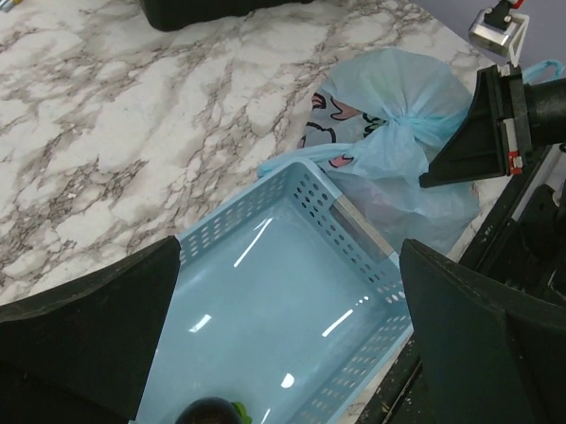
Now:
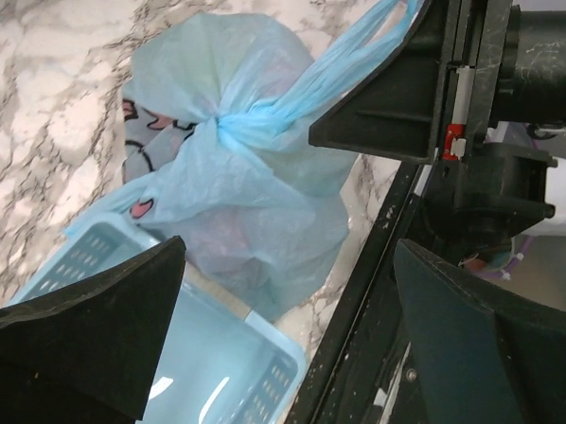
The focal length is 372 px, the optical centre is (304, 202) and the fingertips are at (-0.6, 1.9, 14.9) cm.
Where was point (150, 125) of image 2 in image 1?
[333, 115]
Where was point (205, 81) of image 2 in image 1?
[398, 92]
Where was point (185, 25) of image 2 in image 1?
[383, 53]
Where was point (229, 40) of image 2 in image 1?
[416, 70]
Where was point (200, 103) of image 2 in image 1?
[390, 106]
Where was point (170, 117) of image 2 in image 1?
[361, 111]
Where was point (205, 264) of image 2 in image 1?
[370, 212]
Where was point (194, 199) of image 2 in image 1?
[390, 167]
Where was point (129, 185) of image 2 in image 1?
[322, 146]
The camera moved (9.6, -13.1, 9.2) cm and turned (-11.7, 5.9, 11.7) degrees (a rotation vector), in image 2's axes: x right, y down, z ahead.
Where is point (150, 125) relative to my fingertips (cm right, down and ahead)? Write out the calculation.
Same point in image 1: (333, 115)
Lens distortion: small
With the camera's turn undone = (333, 115) rotated by (11.7, -5.9, -11.7) degrees = (268, 30)
Shift in x = 268 - 150 = 118 px
Pixels from centre = 268 - 304 = -36 px
Depth = (focal length * move right - pixels from centre * move ahead) / shift = (372 * 9.6 - (-36) * 9.2) / 118 = (3571.2 - (-331.2)) / 118 = 3902.4 / 118 = 33.1 cm
Right of the camera = (x - centre x) * depth / focal length = (150 - 304) * 33.1 / 372 = -13.7 cm
Down from the camera = (y - centre y) * depth / focal length = (125 - 202) * 33.1 / 372 = -6.9 cm
Offset = (right, down, depth) - fingertips = (-13.7, -6.9, 33.1) - (-0.6, 1.9, 14.9) = (-13.1, -8.8, 18.2) cm
Between the fingers? no
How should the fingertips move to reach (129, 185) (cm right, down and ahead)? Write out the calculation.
Same point in image 1: (322, 146)
Lens distortion: small
With the camera's turn undone = (322, 146) rotated by (11.7, -5.9, -11.7) degrees = (263, 66)
Shift in x = 263 - 129 = 134 px
Pixels from centre = 263 - 304 = -41 px
Depth = (focal length * move right - pixels from centre * move ahead) / shift = (372 * 9.6 - (-41) * 9.2) / 134 = (3571.2 - (-377.2)) / 134 = 3948.4 / 134 = 29.5 cm
Right of the camera = (x - centre x) * depth / focal length = (129 - 304) * 29.5 / 372 = -13.9 cm
Down from the camera = (y - centre y) * depth / focal length = (185 - 202) * 29.5 / 372 = -1.3 cm
Offset = (right, down, depth) - fingertips = (-13.9, -1.3, 29.5) - (-0.6, 1.9, 14.9) = (-13.3, -3.2, 14.6) cm
Between the fingers? no
